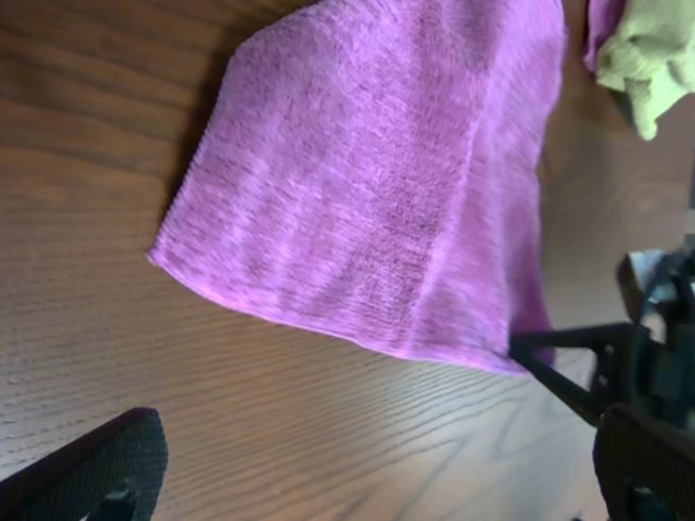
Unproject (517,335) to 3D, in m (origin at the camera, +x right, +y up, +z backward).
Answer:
(0.122, -0.053, -0.329)

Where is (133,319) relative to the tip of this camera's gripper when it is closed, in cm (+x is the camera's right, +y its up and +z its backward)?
(-8.9, 1.1, -9.5)

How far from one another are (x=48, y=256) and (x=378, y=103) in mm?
162

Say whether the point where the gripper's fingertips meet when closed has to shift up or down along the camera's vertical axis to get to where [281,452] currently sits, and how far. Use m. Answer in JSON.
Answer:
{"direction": "down", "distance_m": 0.067}

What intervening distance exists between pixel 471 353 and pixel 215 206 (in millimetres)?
193

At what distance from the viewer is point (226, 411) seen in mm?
223

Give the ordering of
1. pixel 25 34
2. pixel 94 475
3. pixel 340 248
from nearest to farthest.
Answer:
pixel 94 475 → pixel 25 34 → pixel 340 248

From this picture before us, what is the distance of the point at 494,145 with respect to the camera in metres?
0.31

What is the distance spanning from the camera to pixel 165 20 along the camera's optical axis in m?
0.18

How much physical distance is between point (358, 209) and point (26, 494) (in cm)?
19.6

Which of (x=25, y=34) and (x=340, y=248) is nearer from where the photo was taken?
(x=25, y=34)

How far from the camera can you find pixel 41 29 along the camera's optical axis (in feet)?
0.52

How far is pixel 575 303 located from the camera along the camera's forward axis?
1.574ft

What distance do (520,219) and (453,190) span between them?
9.8 centimetres

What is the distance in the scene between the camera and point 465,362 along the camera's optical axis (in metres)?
0.31

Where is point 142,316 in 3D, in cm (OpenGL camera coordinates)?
(-8.2, -2.2, -19.3)

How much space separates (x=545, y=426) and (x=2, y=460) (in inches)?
17.83

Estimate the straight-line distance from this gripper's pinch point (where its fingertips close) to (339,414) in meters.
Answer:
0.19

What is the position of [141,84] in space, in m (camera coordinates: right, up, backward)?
(-0.077, 0.066, -0.181)

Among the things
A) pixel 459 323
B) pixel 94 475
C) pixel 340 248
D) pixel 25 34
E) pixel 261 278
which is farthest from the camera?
pixel 459 323

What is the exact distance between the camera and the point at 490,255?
31.3cm

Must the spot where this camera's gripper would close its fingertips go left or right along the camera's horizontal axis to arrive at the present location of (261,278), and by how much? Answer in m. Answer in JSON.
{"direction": "left", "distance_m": 0.043}

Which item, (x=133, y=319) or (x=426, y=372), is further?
(x=426, y=372)

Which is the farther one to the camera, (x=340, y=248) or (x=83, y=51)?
(x=340, y=248)

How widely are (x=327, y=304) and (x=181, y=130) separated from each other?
0.11 meters

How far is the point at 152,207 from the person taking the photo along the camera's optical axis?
19.0 centimetres

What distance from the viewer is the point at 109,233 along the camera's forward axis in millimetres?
181
